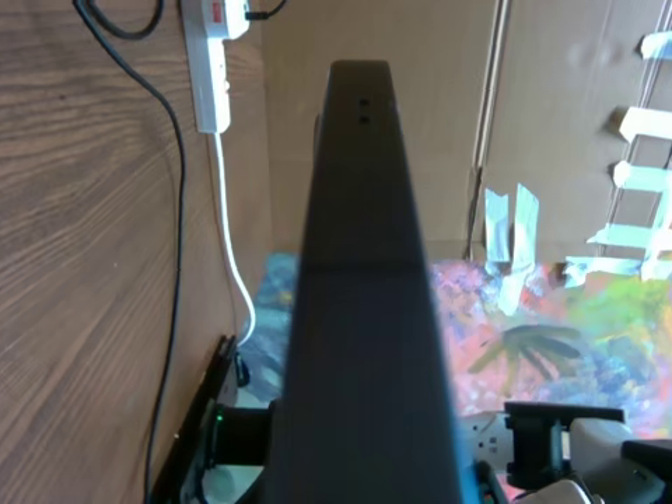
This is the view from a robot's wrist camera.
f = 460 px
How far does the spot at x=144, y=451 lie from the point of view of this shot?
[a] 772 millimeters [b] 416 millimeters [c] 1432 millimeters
b
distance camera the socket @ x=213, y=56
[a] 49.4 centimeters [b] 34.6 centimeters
a
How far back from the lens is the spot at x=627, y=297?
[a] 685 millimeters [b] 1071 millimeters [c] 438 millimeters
b
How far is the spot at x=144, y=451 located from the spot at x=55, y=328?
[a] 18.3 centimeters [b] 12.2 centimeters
a
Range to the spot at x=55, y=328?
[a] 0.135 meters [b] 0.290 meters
b
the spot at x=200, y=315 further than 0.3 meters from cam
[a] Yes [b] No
a
